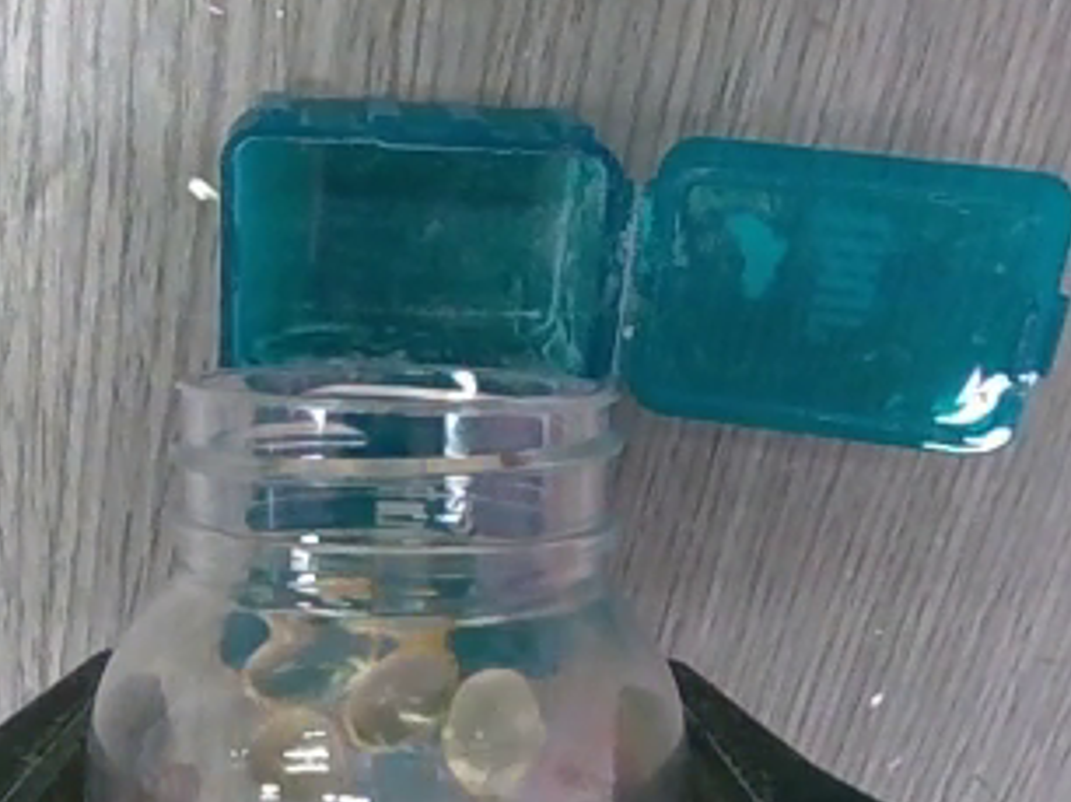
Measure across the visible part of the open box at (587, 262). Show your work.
Physical size ≈ 7.9 cm
Edges: (227, 219), (1061, 320)
Size in the image = √((1061 − 227)² + (320 − 219)²) = 840 px
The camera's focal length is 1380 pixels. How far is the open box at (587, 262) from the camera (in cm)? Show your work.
Depth = focal length × physical size / size in the image = 1380 × 7.9 / 840 = 13.0 cm
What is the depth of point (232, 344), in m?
0.14
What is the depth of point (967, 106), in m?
0.15
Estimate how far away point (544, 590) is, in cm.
10.0
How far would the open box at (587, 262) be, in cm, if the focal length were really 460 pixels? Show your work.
Depth = focal length × physical size / size in the image = 460 × 7.9 / 840 = 4.3 cm
